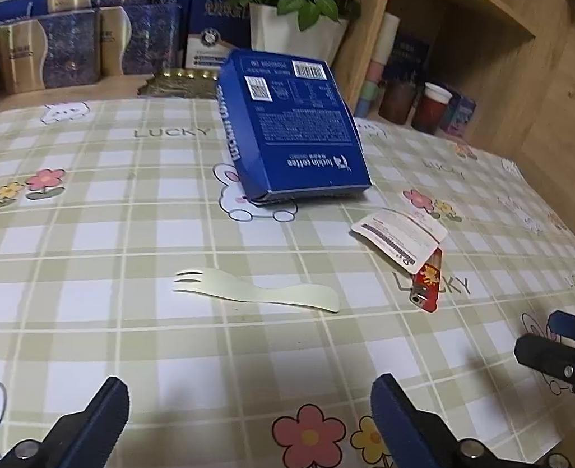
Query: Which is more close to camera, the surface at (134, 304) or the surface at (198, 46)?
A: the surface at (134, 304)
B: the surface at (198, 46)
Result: A: the surface at (134, 304)
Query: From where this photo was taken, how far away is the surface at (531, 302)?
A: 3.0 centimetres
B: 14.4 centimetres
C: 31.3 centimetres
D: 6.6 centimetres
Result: C: 31.3 centimetres
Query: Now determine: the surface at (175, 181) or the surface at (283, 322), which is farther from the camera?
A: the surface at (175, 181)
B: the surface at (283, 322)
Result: A: the surface at (175, 181)
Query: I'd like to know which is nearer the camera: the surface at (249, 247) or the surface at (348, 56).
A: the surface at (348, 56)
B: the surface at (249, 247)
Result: B: the surface at (249, 247)
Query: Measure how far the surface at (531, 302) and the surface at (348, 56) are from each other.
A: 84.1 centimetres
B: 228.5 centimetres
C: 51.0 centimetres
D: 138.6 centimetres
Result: C: 51.0 centimetres
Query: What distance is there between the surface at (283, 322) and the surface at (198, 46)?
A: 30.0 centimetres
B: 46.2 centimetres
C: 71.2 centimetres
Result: C: 71.2 centimetres
